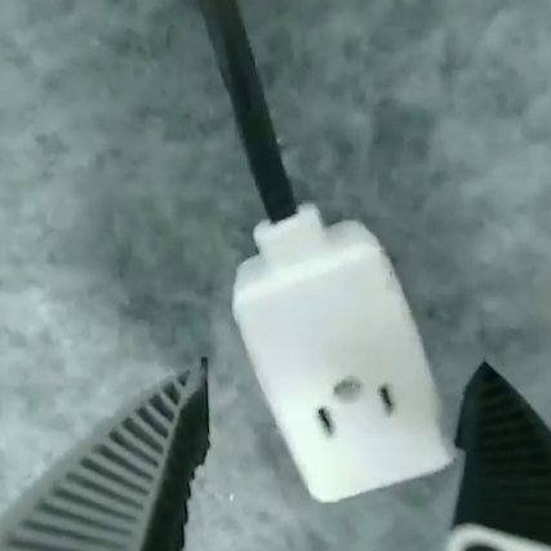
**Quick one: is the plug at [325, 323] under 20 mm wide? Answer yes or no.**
no

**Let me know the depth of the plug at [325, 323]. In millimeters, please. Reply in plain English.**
The camera is separated from the plug at [325, 323] by 104 mm.

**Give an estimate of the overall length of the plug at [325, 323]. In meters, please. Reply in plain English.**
From one end to the other, the plug at [325, 323] is roughly 0.056 m.

